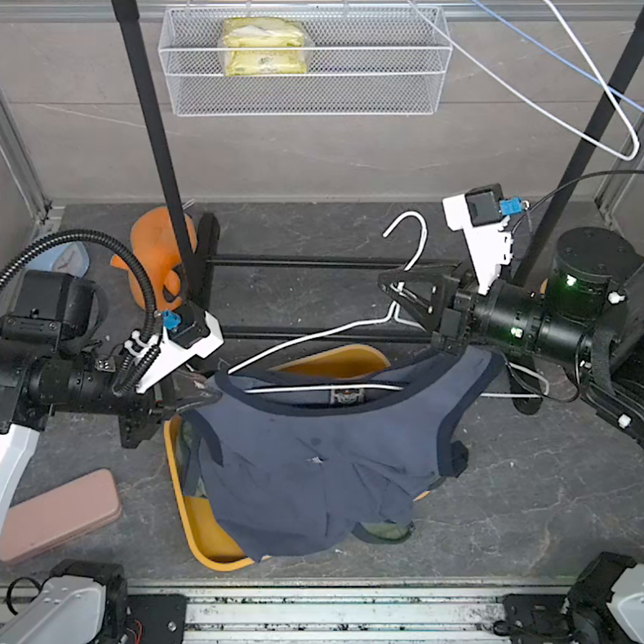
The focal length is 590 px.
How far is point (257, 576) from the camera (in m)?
0.795
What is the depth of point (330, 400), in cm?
71.9
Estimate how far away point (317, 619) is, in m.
0.765
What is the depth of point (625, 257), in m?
0.448
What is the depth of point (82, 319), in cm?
54.4
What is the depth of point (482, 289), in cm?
53.2
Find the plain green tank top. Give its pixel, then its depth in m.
(387, 530), 0.765 m
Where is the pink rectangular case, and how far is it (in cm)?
(32, 524), 84.4 cm
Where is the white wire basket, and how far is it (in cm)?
(248, 59), 87.9 cm
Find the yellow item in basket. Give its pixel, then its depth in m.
(254, 46), 0.887 m
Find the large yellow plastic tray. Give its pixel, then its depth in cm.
(213, 544), 81.5 cm
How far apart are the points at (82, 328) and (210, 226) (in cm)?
62.6
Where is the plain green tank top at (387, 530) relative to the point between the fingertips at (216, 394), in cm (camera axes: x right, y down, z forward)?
20.3, 20.4, 12.4
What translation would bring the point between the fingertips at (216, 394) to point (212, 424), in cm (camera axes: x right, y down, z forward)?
-0.7, 3.8, 2.2
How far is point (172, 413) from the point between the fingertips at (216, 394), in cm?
9.3
